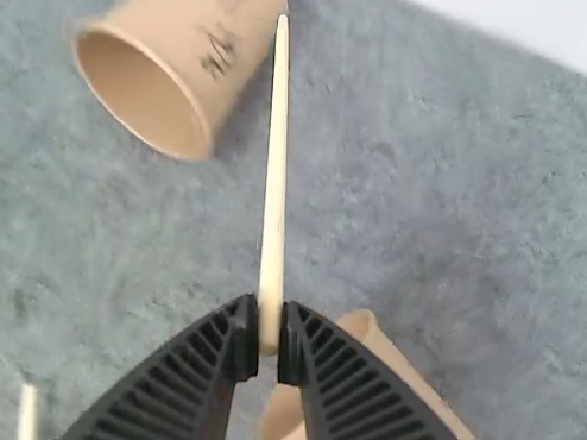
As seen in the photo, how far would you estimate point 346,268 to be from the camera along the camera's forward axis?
28.5 centimetres

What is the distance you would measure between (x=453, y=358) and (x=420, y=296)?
1.44 inches

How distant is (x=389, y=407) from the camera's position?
95 mm

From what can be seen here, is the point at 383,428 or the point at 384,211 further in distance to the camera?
the point at 384,211

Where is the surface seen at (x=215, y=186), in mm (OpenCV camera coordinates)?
(-41, -18, 286)

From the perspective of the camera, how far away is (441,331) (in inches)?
11.21

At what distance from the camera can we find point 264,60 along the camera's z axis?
0.295 metres

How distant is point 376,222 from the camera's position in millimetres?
294

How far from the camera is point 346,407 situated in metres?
0.095

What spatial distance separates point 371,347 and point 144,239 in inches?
5.05

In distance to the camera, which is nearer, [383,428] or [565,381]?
[383,428]

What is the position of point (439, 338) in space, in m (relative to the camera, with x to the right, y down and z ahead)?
(0.078, 0.063, 0.284)

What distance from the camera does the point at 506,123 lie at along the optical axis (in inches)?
12.65

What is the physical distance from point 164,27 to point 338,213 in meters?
0.126

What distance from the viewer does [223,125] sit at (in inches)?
11.58
